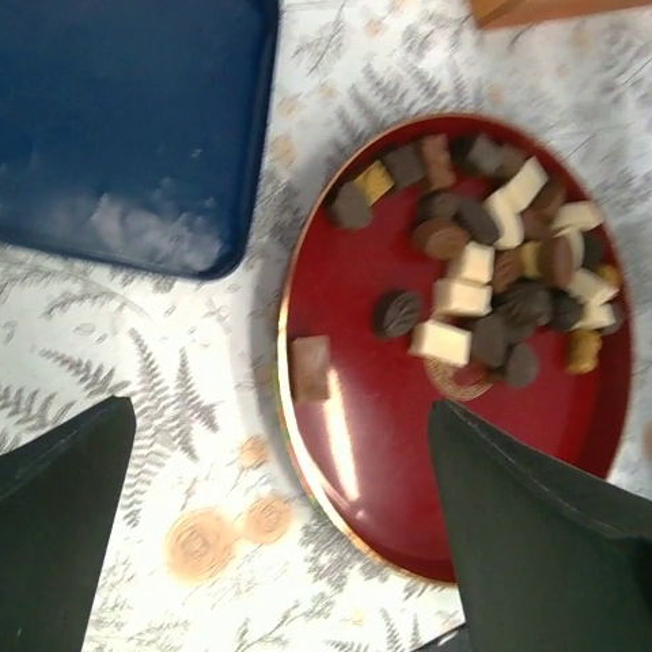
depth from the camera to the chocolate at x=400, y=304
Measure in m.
0.353 m.
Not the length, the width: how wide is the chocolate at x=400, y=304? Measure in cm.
2.8 cm.
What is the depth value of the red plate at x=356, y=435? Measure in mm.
352 mm.
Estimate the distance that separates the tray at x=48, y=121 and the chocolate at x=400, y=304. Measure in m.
0.215 m.
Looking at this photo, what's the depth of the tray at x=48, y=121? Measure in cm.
28.1 cm.
